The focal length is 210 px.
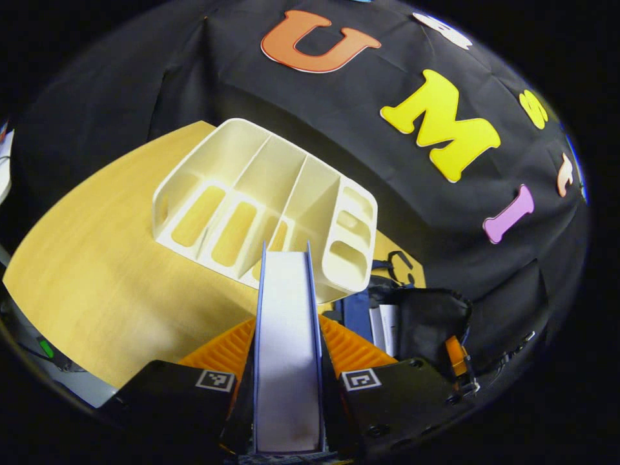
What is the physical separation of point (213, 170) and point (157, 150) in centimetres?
19.4

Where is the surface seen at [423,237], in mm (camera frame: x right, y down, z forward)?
(446, 19, 710)

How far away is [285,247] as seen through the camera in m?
0.437

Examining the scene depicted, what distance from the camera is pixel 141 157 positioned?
329 mm

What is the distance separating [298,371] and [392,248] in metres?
0.737

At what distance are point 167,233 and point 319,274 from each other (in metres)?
0.268

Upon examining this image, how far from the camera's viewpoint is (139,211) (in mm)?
277

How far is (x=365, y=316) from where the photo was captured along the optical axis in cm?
42.1

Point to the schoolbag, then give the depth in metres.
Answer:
[422,317], 0.395 metres

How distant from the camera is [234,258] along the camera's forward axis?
0.353 m

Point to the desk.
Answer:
(92, 270)

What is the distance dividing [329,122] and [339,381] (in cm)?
60.5

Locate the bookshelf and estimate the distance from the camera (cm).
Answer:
[261, 207], 45.0 cm

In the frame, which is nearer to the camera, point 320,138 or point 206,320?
point 206,320

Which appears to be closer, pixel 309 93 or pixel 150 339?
pixel 150 339

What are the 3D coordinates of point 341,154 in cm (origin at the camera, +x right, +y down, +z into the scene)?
(9.9, -25.9, 56.0)

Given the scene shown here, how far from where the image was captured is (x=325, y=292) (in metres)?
0.321

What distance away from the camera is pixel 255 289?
34.4 centimetres

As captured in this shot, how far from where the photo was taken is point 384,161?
551mm

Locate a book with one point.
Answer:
(287,335)

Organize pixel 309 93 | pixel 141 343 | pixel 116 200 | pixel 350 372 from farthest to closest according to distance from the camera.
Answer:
1. pixel 309 93
2. pixel 116 200
3. pixel 141 343
4. pixel 350 372
